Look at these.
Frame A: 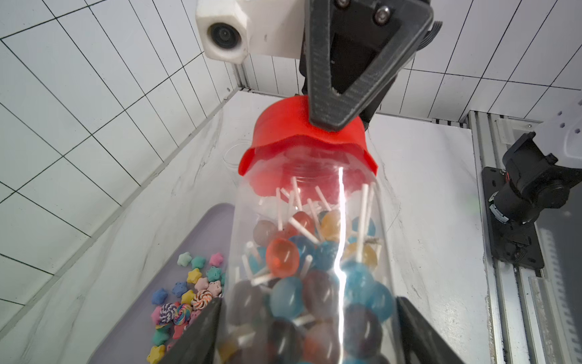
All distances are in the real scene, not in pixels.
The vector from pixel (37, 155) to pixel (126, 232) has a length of 18 cm.
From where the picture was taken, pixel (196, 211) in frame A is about 48 cm away.
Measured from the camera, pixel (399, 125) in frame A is 57 cm away.
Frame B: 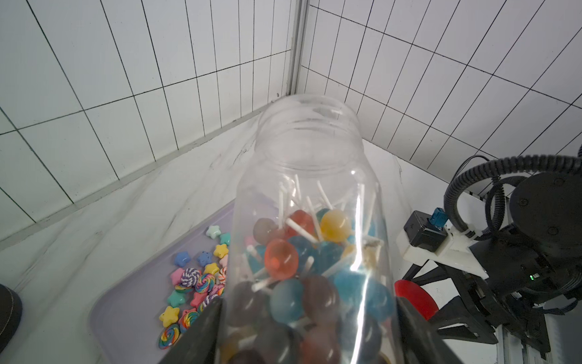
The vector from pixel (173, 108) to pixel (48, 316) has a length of 37 cm.
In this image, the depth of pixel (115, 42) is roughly 38 cm.
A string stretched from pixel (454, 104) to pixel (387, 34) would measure 26 cm.
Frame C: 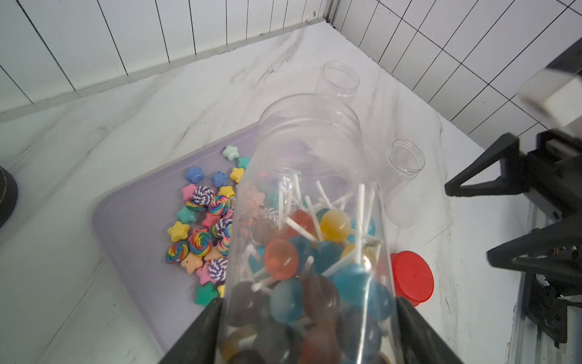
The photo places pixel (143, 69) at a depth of 42 cm.
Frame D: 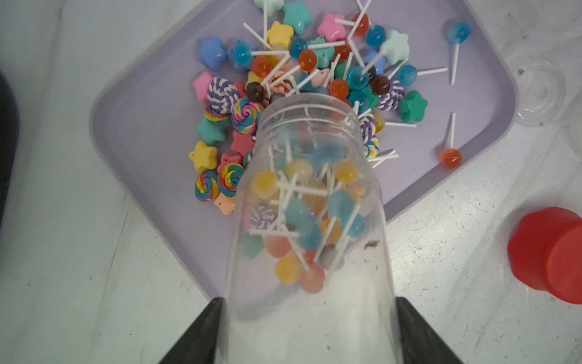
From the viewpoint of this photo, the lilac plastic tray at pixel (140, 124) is 19 cm away.
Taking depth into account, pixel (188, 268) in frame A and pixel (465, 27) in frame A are 73 cm apart.
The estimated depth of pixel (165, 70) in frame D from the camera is 19 cm.
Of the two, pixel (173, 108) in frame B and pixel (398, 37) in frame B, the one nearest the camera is pixel (173, 108) in frame B.
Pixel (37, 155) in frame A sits 40 cm from the camera.
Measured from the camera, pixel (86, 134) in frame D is 20 cm away.
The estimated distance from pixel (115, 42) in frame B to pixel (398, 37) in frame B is 63 cm.
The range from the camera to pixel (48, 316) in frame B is 31 cm.
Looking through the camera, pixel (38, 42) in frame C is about 31 cm away.
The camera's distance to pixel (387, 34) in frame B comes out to 60 cm.
